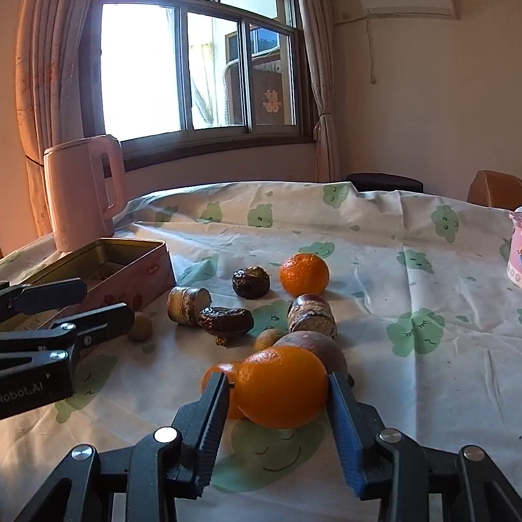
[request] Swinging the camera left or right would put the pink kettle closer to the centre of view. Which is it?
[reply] left
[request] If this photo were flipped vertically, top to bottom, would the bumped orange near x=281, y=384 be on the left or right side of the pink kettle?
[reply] right
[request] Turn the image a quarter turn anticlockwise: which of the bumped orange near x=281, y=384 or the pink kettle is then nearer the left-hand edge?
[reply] the pink kettle
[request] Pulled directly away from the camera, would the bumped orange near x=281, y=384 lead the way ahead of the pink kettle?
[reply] no
